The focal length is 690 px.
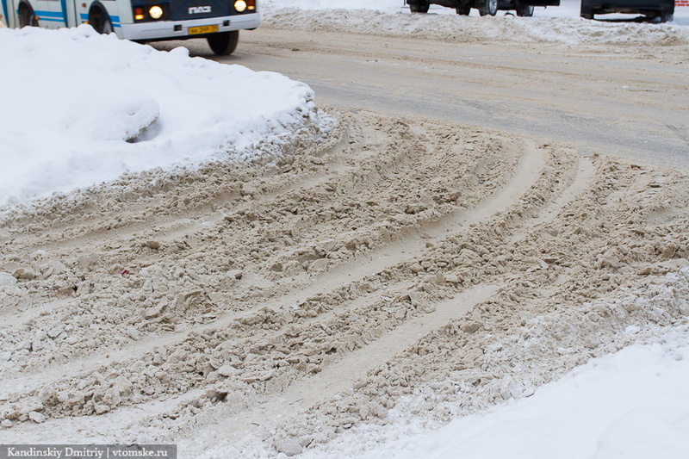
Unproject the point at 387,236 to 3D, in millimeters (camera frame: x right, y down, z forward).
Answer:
(313, 50, 4977)

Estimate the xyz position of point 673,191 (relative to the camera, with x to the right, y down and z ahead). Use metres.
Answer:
(2.67, -0.31, 5.61)

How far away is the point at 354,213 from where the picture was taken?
17.5 ft

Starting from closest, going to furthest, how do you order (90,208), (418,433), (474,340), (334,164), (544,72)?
(418,433) → (474,340) → (90,208) → (334,164) → (544,72)

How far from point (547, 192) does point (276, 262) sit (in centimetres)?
249

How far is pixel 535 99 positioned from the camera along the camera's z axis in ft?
29.3

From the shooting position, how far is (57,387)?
134 inches

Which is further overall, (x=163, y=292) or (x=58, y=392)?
(x=163, y=292)

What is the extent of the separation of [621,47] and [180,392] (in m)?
12.0

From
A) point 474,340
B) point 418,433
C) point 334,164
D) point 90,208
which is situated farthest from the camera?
point 334,164

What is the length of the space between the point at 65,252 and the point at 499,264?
2914 mm

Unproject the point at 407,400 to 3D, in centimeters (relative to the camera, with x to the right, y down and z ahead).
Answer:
(31, 82, 333)

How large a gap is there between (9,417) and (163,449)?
80cm

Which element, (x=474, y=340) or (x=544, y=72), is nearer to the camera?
(x=474, y=340)

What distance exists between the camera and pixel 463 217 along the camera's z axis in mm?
5336

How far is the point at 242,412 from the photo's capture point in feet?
10.9

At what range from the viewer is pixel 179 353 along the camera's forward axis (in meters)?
3.66

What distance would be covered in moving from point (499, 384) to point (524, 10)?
17.0 metres

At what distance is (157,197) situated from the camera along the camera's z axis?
17.4 ft

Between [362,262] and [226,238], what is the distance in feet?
3.22

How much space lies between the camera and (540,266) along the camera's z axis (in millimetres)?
4602

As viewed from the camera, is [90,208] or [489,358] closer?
[489,358]

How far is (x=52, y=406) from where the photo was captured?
333 cm
